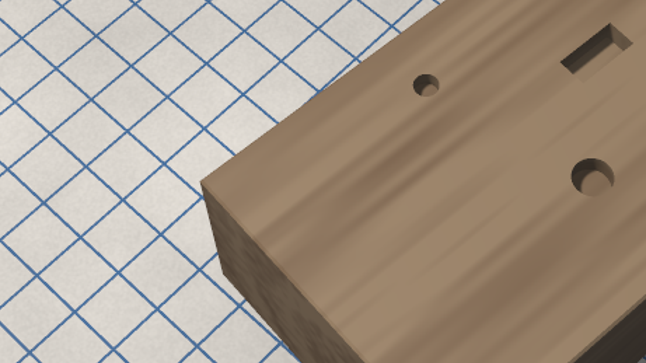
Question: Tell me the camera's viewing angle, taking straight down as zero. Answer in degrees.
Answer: Approximately 28 deg

